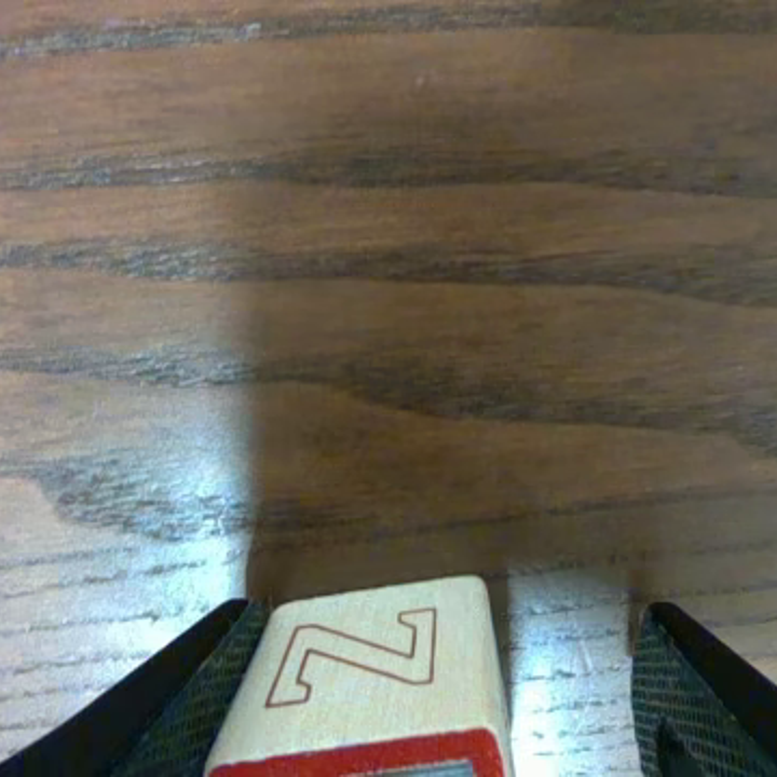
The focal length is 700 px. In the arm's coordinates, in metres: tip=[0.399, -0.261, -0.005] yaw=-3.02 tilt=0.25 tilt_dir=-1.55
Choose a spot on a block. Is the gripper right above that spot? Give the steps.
Block: pixel (374, 689)
Spot straight below the gripper: (436, 636)
Offset right in the picture ≈ -0.007 m
Offset up in the picture ≈ 0.006 m, after correcting for the viewing angle (in raw pixels, the point is below the landing spot)
Picture right, in the arm's axes = (cos(yaw), sin(yaw)) = (cos(-3.02), sin(-3.02)) = (-0.993, -0.121)
Picture up, in the arm's axes = (-sin(yaw), cos(yaw)) = (0.121, -0.993)
Move = offset right * picture right + offset up * picture up = -0.007 * (-0.993, -0.121) + 0.006 * (0.121, -0.993) = (0.008, -0.005) m
Target = tip + move = (0.399, -0.261) + (0.008, -0.005) = (0.407, -0.266) m
Distance to move = sqrt(0.008^2 + (-0.005)^2) = 0.009 m
Lined up (within 0.02 m)? 0.009 < 0.02, so yes
